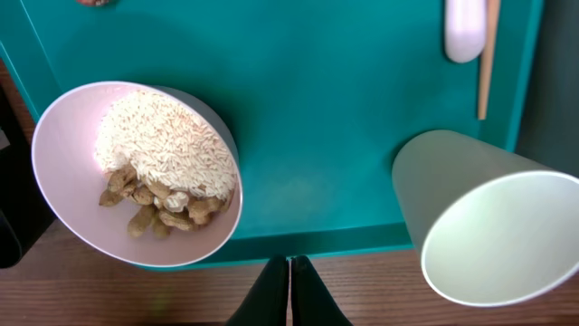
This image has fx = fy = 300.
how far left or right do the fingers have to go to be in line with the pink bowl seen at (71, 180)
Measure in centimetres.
13.7 cm left.
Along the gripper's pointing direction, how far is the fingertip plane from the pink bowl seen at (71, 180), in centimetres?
8.8 cm.
